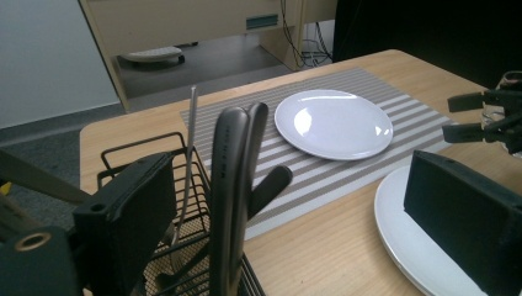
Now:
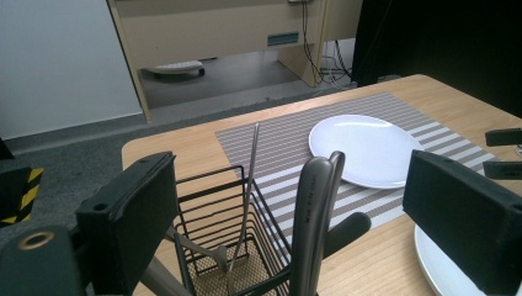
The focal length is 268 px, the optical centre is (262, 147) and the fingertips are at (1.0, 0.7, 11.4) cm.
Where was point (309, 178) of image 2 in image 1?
[223, 129]
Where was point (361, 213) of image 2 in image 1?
[284, 168]
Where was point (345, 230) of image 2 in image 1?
[267, 186]
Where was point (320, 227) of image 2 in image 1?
[240, 184]
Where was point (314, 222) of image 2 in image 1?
[232, 178]
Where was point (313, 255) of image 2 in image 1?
[233, 213]
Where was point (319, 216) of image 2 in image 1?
[237, 171]
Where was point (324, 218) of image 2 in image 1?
[244, 175]
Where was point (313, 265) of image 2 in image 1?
[235, 225]
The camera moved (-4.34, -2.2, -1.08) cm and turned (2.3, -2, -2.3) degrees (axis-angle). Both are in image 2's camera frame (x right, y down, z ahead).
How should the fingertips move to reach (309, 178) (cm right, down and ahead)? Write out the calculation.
In image 1: (223, 129)
Lens distortion: small
With the camera's turn undone = (223, 129) rotated by (-2.3, 2, 2.3) degrees = (233, 138)
Disparity in x = 233 - 309 = -76 px
Pixels from centre = 233 - 262 = -29 px
Depth = (focal length × move right - pixels from centre × move ahead) / disparity = (268 × (-4.34) - (-29) × (-1.08)) / (-76) = (-1163.12 - 31.32) / (-76) = -1194.44 / (-76) = 15.7 cm
Right of the camera = (x - centre x) × depth / focal length = (309 - 262) × 15.7 / 268 = 2.8 cm
Down from the camera = (y - centre y) × depth / focal length = (178 - 147) × 15.7 / 268 = 1.8 cm
From the fingertips = (right, down, depth) - fingertips = (2.8, 1.8, 15.7) - (1.0, 0.7, 11.4) = (1.8, 1.1, 4.3) cm
Between the fingers? no
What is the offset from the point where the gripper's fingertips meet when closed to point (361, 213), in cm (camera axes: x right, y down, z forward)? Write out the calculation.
In image 1: (284, 168)
Lens distortion: small
With the camera's turn undone = (284, 168) rotated by (-2.3, 2, 2.3) degrees = (292, 180)
Disparity in x = 292 - 361 = -69 px
Pixels from centre = 292 - 262 = 30 px
Depth = (focal length × move right - pixels from centre × move ahead) / disparity = (268 × (-4.34) - 30 × (-1.08)) / (-69) = (-1163.12 - (-32.4)) / (-69) = -1130.72 / (-69) = 16.4 cm
Right of the camera = (x - centre x) × depth / focal length = (361 - 262) × 16.4 / 268 = 6.1 cm
Down from the camera = (y - centre y) × depth / focal length = (213 - 147) × 16.4 / 268 = 4.0 cm
From the fingertips = (right, down, depth) - fingertips = (6.1, 4.0, 16.4) - (1.0, 0.7, 11.4) = (5.1, 3.3, 5.0) cm
Between the fingers? no
